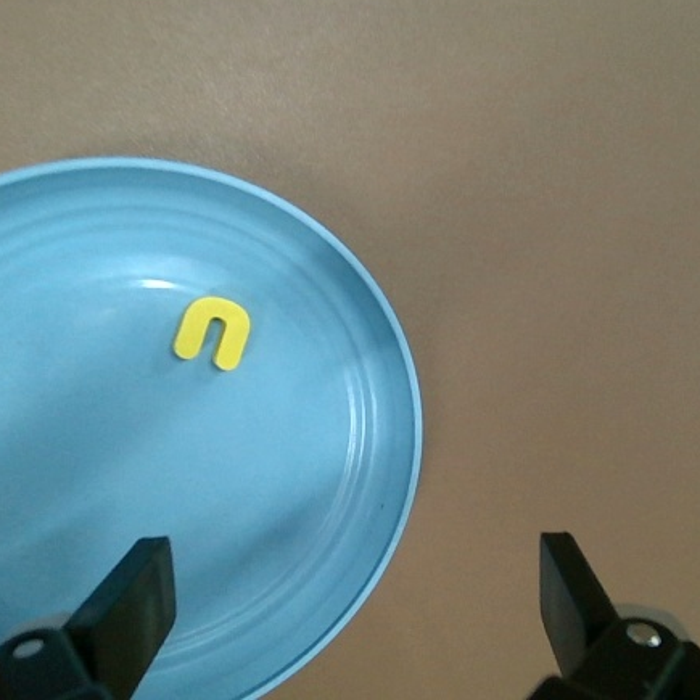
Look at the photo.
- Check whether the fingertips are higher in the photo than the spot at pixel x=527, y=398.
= no
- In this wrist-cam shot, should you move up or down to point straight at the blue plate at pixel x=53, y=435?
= up
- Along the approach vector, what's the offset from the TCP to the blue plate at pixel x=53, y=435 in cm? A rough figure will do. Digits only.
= 5
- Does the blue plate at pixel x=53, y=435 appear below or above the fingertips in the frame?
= above
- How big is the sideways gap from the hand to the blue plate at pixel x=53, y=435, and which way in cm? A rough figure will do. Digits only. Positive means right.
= -10
